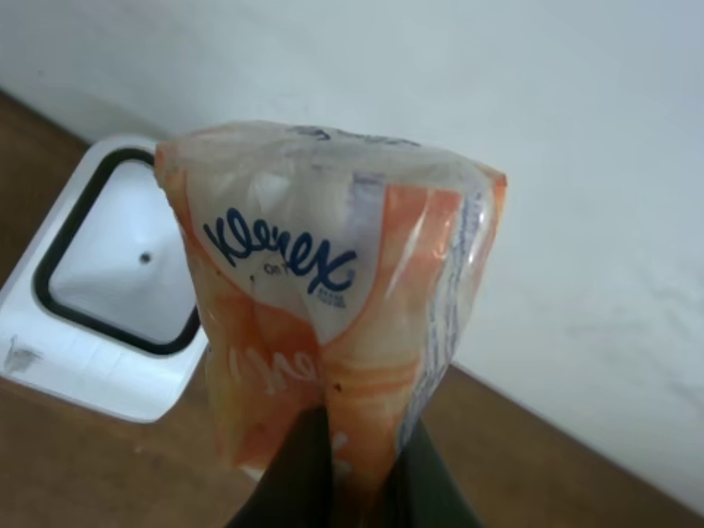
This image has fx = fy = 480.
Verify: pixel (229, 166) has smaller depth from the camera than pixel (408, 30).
yes
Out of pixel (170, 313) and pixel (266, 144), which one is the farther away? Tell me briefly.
Pixel (170, 313), it's more distant.
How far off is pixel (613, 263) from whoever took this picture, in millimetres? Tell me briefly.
Its depth is about 253 mm.
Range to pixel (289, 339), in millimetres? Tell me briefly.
It's about 80 mm away.
